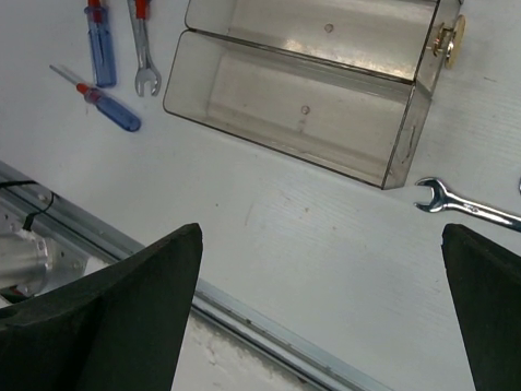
To bring the blue-handled screwdriver near (109, 108) within the gripper's grasp, should the gripper travel toward the camera image's left side? Return JSON.
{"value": "yes"}

From which side should air be blown at the silver wrench near (149, 75) to move it toward the photo's middle, right or left? Return JSON.
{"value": "left"}

